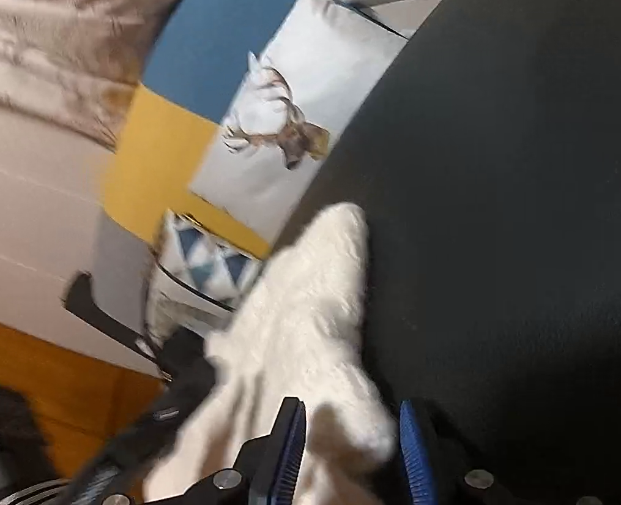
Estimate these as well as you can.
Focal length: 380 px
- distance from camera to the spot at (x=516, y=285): 10.4 centimetres
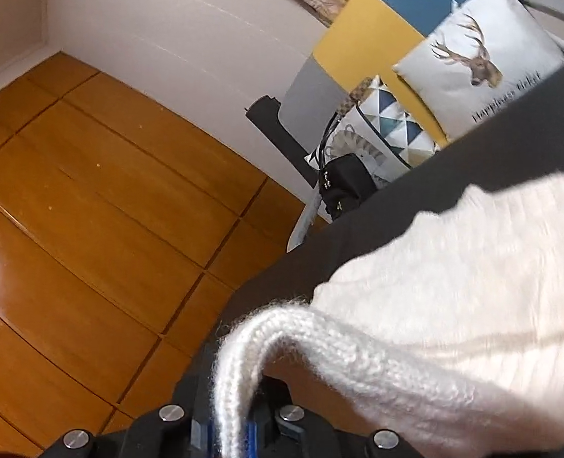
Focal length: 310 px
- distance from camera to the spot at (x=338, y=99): 110.5 centimetres
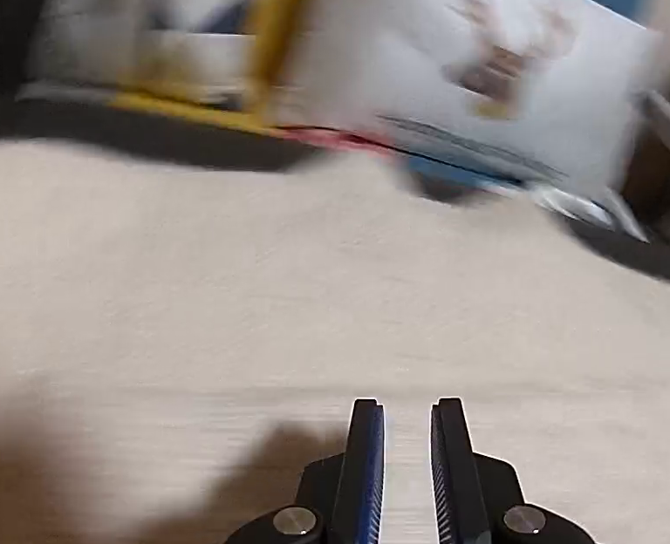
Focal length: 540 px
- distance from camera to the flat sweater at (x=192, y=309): 17.8 centimetres
